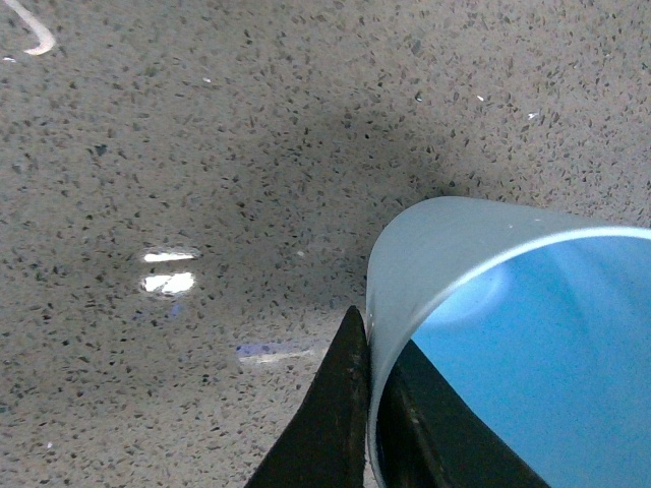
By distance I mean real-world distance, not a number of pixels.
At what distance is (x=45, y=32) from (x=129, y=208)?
0.193 feet

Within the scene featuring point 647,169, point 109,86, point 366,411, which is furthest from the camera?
point 647,169

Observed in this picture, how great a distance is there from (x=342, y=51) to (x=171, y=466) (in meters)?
0.173

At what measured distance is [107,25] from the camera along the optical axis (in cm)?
12.8

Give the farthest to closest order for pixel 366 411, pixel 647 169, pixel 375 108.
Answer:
pixel 647 169, pixel 375 108, pixel 366 411

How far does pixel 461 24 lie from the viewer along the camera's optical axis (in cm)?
15.3

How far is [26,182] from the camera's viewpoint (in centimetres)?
13.1

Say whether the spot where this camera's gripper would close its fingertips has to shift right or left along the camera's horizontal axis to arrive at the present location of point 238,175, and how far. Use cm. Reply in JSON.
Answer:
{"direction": "left", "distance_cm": 4.1}

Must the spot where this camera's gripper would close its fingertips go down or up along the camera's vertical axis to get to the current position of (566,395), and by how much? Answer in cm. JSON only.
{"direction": "down", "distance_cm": 2.5}

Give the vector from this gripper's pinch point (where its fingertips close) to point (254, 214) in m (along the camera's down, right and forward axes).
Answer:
(-0.032, -0.036, 0.048)

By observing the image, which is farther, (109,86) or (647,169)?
(647,169)

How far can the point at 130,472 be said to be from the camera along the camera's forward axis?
0.158m

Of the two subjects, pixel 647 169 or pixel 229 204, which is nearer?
pixel 229 204

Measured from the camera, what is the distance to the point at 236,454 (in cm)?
16.6

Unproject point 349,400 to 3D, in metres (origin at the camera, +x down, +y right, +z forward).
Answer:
(0.025, 0.004, 0.068)

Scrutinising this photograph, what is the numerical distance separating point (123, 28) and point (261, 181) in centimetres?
6.5

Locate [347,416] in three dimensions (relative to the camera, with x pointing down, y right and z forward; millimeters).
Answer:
(27, 4, 65)

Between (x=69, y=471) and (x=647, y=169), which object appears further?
(x=647, y=169)

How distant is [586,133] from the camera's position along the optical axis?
173 millimetres

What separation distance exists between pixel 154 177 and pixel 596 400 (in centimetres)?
15.3

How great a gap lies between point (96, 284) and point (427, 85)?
141 millimetres

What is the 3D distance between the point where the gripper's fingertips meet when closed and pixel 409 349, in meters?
0.021

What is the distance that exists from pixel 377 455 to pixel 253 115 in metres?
0.114

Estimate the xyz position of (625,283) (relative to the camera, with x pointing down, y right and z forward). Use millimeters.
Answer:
(9, 78, 104)

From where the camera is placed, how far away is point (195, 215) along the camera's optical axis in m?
0.145

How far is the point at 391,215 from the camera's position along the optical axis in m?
0.161

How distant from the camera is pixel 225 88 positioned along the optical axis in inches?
5.49
